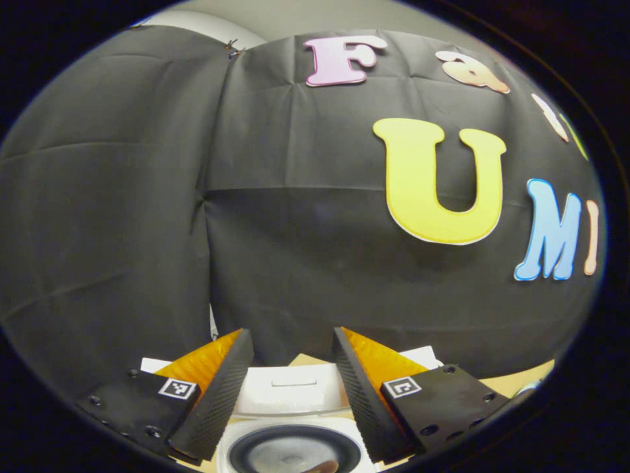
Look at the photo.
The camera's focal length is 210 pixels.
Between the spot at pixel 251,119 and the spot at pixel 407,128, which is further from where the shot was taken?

spot at pixel 251,119

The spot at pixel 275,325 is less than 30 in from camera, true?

yes

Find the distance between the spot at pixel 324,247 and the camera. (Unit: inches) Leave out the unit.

21.1

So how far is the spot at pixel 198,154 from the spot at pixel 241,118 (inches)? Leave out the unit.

8.2

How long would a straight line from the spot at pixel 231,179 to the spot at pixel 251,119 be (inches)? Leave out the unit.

9.7

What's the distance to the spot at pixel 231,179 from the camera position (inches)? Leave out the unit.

23.7

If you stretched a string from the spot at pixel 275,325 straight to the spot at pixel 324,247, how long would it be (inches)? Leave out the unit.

12.9

